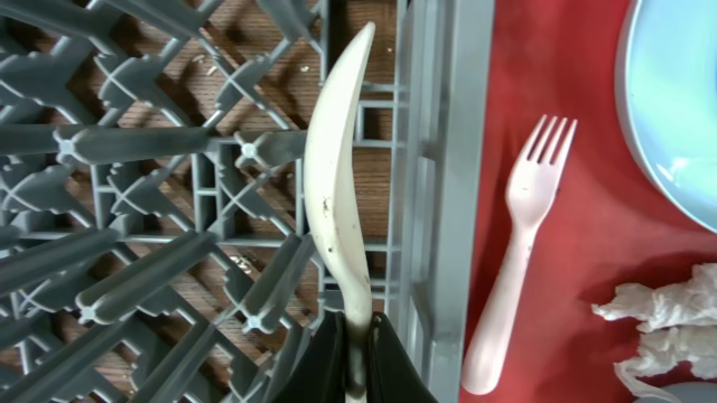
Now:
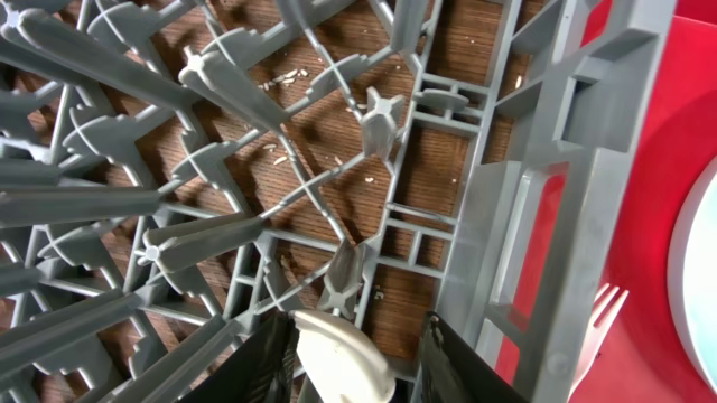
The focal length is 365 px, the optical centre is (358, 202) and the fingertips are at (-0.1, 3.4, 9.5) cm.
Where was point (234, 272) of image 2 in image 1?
[194, 186]
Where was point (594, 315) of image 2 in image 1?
[546, 150]
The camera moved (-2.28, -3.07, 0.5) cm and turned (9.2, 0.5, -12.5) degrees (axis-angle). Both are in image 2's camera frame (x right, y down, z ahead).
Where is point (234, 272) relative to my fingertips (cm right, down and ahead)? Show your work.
In image 1: (194, 186)
Lens distortion: small
With the camera's turn undone = (194, 186) rotated by (-9.2, -0.5, 12.5) degrees = (192, 209)
Disparity in y = 209 - 272 = -63 px
Pixels from centre = 209 - 202 = 7 px
Depth = (focal length · move down - pixels from centre · move ahead) / disparity = (365 · (-3.07) - 7 · 0.5) / (-63) = (-1120.55 - 3.5) / (-63) = -1124.05 / (-63) = 17.8 cm
Right of the camera = (x - centre x) · depth / focal length = (234 - 358) · 17.8 / 365 = -6.0 cm
Down from the camera = (y - centre y) · depth / focal length = (272 - 202) · 17.8 / 365 = 3.4 cm
Offset = (right, down, depth) - fingertips = (-6.0, 3.4, 17.8) - (-0.1, 3.4, 9.5) = (-5.9, 0.0, 8.3) cm
Between the fingers? no
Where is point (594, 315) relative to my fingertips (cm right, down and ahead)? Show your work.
In image 1: (546, 150)
Lens distortion: small
With the camera's turn undone = (546, 150) rotated by (-9.2, -0.5, 12.5) degrees = (542, 250)
Disparity in y = 250 - 315 = -65 px
Pixels from centre = 250 - 202 = 48 px
Depth = (focal length · move down - pixels from centre · move ahead) / disparity = (365 · (-3.07) - 48 · 0.5) / (-65) = (-1120.55 - 24) / (-65) = -1144.55 / (-65) = 17.6 cm
Right of the camera ≈ 11.6 cm
Down from the camera ≈ 5.5 cm
Offset = (right, down, depth) - fingertips = (11.6, 5.5, 17.6) - (-0.1, 3.4, 9.5) = (11.7, 2.1, 8.1) cm
Between the fingers? no
